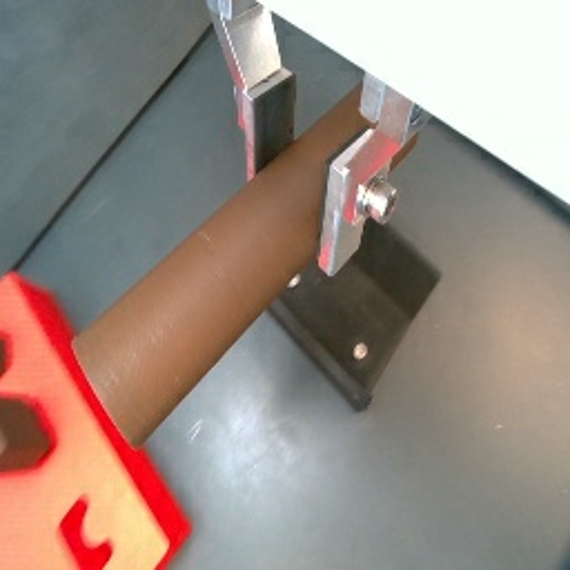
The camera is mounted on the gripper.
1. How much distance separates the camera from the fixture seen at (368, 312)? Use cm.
~30.6 centimetres.
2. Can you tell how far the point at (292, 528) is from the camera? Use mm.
~282 millimetres.
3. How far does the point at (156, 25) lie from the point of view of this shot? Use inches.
~14.6 inches.
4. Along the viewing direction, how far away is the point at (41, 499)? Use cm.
~25.9 centimetres.
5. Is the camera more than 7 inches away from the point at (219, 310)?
No.
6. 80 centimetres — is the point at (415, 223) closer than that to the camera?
Yes.
